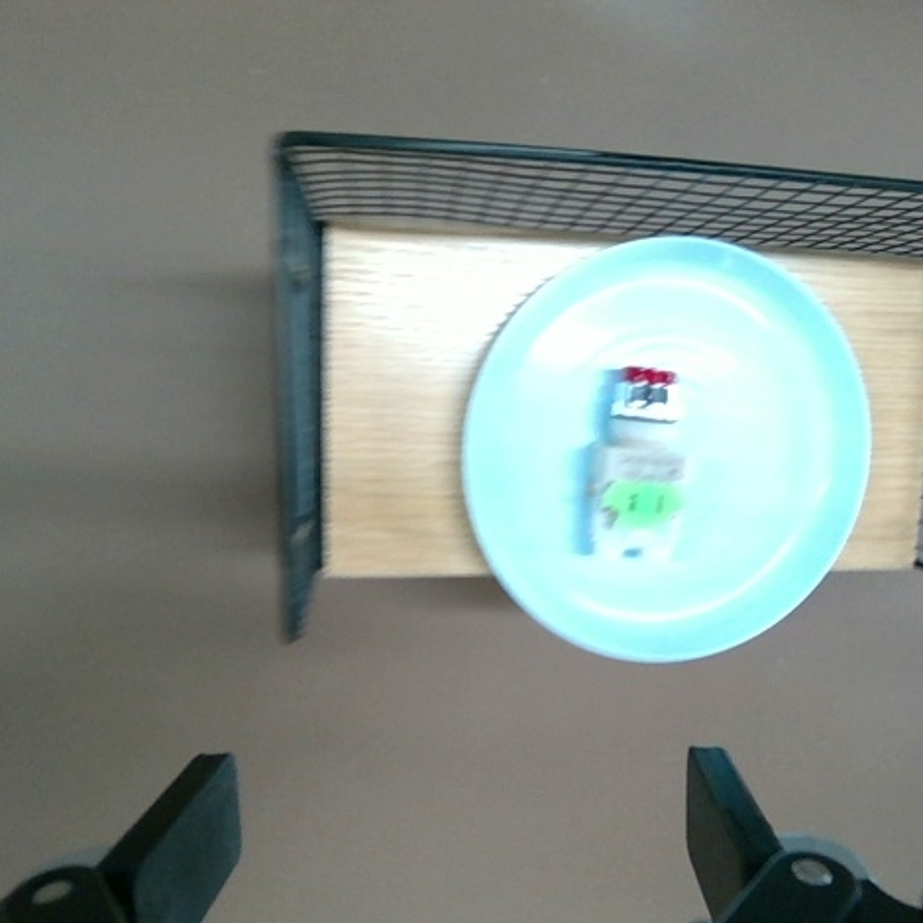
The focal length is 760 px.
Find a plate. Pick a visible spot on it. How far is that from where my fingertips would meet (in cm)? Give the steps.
Where the fingertips would meet: pixel (467, 767), depth ~ 16.4 cm
Plate: pixel (772, 427), depth ~ 34.7 cm
Forward = object depth - fingertip depth = 34.7 - 16.4 = 18.3 cm
Right of the fingertips ~ 12.8 cm
Down from the fingertips ~ -8.6 cm
Straight-line distance = sqrt(forward**2 + right**2 + down**2) = sqrt(18.3**2 + 12.8**2 + (-8.6)**2) = 23.9 cm
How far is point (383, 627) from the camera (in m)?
0.502
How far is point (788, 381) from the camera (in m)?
0.345
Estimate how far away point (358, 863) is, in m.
0.521
